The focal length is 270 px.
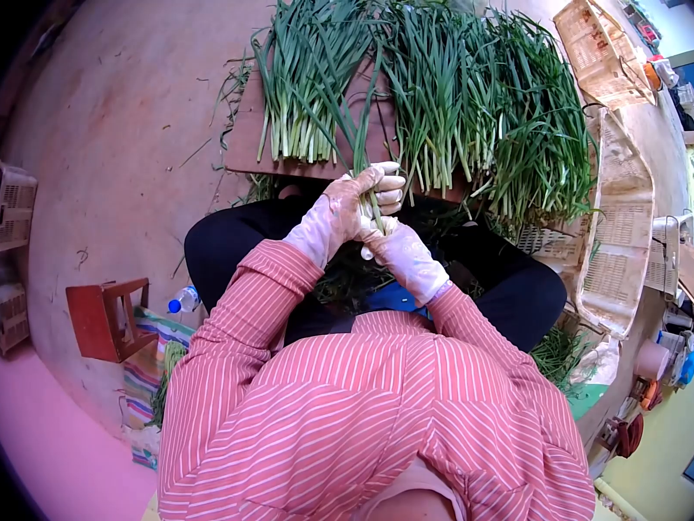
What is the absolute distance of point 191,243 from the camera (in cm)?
32.7

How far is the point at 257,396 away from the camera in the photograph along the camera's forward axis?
186 mm

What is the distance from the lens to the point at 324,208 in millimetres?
323

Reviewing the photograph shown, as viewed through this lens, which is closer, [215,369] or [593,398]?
[215,369]

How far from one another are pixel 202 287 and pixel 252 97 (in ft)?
1.094

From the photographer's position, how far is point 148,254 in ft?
2.514

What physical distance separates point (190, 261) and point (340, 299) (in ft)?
1.485

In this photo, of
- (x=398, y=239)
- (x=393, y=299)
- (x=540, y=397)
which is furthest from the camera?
(x=393, y=299)

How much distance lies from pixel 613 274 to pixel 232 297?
1.234 m

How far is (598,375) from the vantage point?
2.923 ft

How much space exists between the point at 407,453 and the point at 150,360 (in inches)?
43.44

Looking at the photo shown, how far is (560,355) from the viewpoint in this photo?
2.776ft

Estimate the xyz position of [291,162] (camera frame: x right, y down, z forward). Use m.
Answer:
(-0.093, -0.159, 0.408)

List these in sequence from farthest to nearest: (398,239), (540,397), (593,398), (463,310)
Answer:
(593,398) → (398,239) → (463,310) → (540,397)

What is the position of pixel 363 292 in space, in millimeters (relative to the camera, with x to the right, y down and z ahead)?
(42, 84, 695)

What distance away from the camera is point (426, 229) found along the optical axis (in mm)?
740

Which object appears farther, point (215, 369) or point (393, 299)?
point (393, 299)

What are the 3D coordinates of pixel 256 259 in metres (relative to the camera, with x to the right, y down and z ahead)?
(-0.110, -0.002, 0.311)

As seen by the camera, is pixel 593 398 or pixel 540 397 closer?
pixel 540 397

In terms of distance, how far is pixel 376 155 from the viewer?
422mm

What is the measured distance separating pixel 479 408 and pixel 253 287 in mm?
264

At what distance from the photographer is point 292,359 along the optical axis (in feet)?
0.727

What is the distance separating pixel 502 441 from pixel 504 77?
55.6cm
